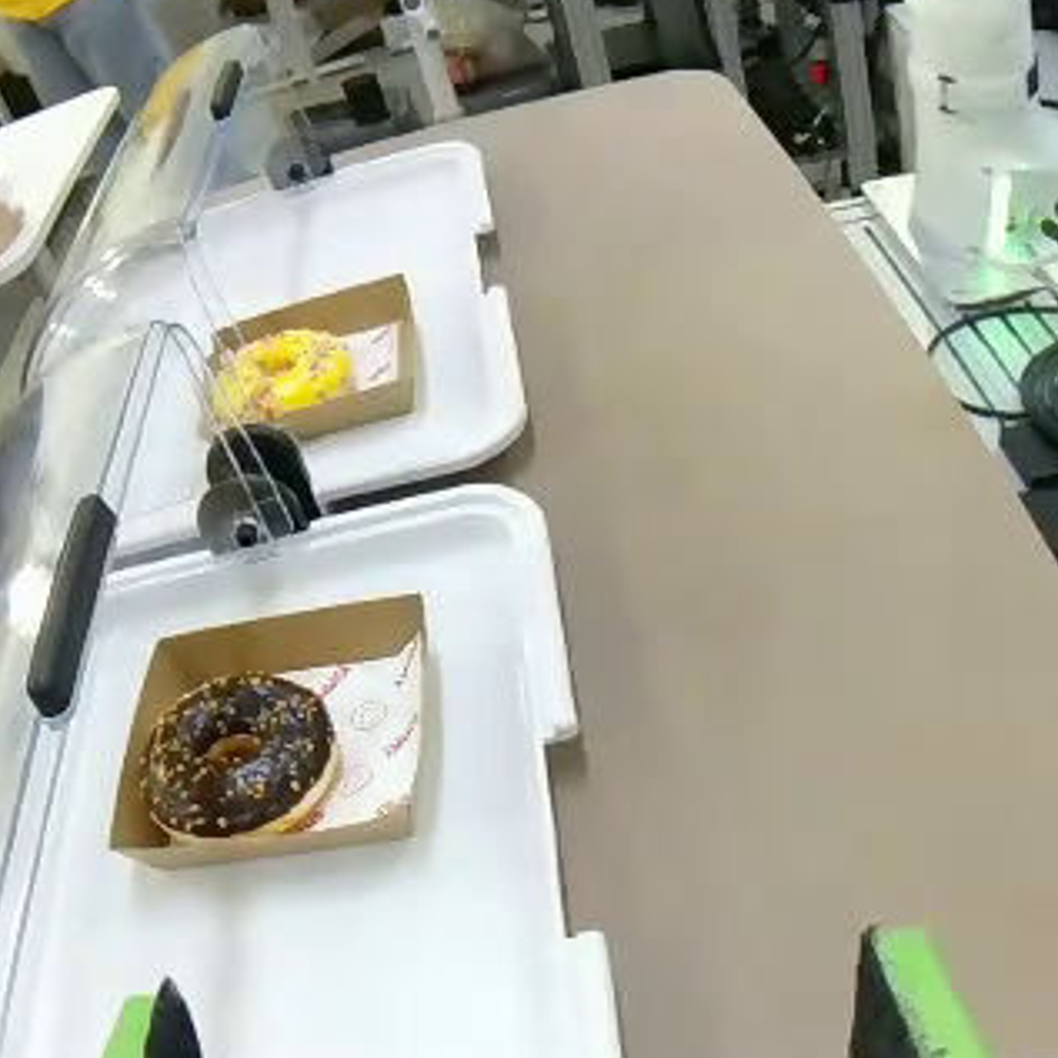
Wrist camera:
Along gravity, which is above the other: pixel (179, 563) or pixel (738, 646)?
pixel (179, 563)
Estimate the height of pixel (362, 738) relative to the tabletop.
approximately 1.6 cm
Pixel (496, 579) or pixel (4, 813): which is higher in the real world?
pixel (4, 813)
